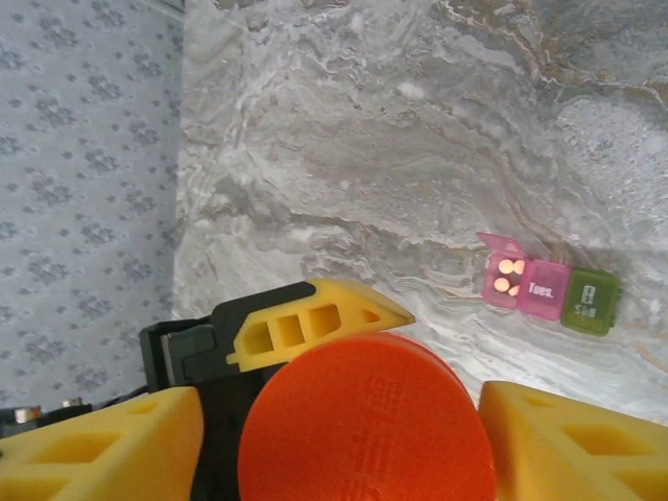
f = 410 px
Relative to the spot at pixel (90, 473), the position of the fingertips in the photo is higher.
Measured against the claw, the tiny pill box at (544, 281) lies right.
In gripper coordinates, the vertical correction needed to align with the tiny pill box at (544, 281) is 69 mm down.
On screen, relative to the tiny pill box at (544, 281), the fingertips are lower.
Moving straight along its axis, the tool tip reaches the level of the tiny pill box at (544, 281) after 180 mm.
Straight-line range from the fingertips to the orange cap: 18 mm.
